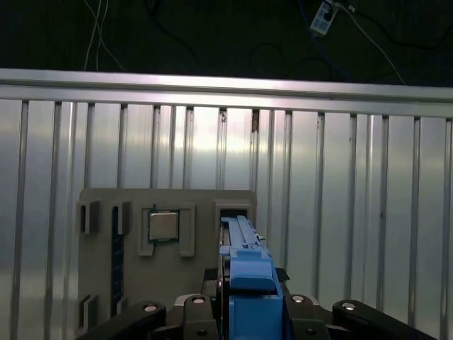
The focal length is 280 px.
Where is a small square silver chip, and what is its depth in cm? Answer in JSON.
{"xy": [164, 225], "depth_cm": 31.9}
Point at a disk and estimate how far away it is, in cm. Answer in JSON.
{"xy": [244, 273], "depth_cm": 12.1}
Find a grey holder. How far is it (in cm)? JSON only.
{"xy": [99, 283], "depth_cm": 32.4}
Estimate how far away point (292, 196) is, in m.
0.341
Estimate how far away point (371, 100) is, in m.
0.348
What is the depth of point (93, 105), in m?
0.344
